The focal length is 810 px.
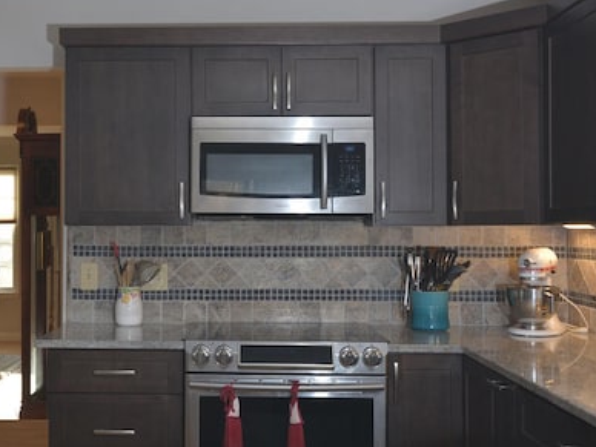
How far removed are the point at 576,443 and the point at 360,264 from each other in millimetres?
1676

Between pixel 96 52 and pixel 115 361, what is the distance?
4.30 ft

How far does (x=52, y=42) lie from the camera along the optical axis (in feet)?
12.0

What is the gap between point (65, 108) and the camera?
11.2 ft

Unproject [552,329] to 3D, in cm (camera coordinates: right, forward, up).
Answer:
(103, 337, -43)

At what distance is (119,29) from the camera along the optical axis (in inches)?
133

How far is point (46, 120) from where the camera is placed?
5748 millimetres

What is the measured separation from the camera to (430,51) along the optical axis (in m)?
3.49

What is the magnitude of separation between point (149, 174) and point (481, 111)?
4.62ft

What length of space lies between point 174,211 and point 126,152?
0.32 meters

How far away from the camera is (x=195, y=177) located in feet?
11.2

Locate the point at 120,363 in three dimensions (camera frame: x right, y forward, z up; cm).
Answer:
(-69, 315, -55)

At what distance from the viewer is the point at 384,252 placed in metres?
3.75

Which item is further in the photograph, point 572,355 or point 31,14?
point 31,14

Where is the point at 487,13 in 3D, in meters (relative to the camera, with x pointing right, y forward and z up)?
(0.87, 3.78, 0.97)

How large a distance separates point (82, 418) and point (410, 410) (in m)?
1.27

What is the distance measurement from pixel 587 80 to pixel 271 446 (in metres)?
1.74

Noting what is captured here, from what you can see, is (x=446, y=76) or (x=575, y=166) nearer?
(x=575, y=166)

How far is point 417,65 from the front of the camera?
3.49 meters

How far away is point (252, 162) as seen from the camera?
3.41 meters
